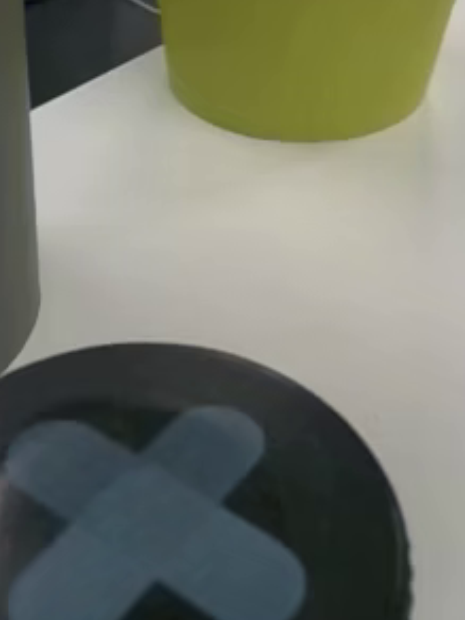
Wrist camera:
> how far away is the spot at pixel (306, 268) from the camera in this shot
39.6cm
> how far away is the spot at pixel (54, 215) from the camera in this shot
42.2cm
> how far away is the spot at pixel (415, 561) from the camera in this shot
27.9cm
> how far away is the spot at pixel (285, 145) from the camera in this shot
47.7cm
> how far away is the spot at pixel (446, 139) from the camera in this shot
48.6cm
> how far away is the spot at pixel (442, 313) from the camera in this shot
37.6cm
